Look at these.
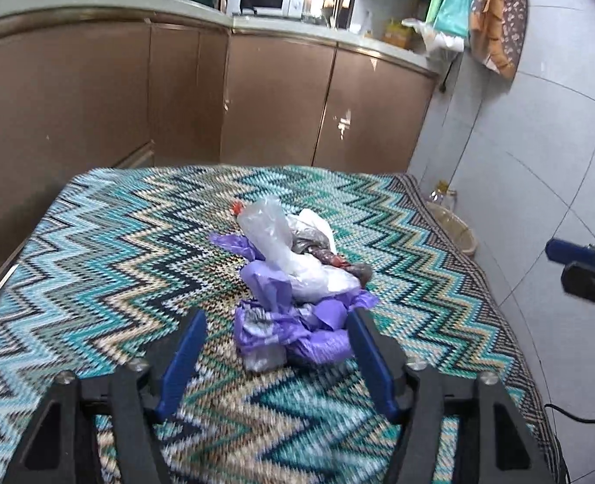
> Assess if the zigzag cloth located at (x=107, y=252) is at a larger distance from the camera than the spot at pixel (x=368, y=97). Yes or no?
No
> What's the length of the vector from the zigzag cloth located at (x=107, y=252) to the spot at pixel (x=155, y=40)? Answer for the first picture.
52.9cm
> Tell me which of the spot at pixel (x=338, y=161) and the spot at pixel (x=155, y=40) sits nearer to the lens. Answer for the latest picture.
The spot at pixel (x=155, y=40)
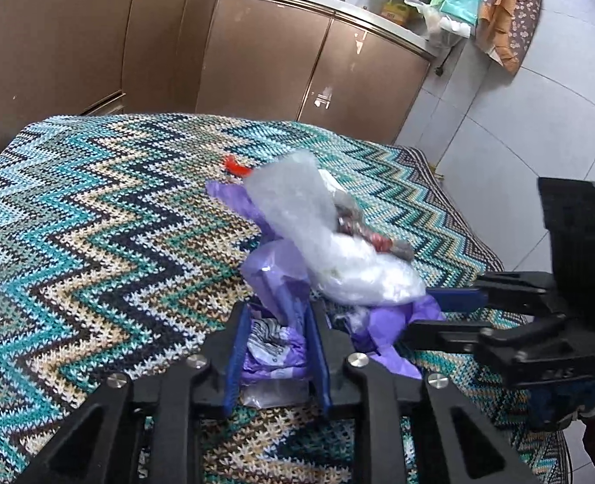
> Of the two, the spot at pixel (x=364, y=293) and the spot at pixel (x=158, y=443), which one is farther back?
The spot at pixel (x=364, y=293)
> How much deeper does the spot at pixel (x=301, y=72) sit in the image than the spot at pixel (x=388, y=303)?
77.8cm
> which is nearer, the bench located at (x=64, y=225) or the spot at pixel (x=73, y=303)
The spot at pixel (x=73, y=303)
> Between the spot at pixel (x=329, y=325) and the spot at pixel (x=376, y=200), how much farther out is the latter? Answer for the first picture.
22.5cm
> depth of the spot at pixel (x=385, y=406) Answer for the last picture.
5.8cm
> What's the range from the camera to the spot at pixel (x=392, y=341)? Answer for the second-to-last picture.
9.0cm
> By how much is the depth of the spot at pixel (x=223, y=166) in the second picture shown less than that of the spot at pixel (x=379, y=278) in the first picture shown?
5.1cm
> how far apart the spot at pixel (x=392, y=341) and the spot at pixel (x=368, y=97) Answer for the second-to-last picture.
114.5cm
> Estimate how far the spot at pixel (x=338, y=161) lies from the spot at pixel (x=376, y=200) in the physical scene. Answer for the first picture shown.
84.7cm
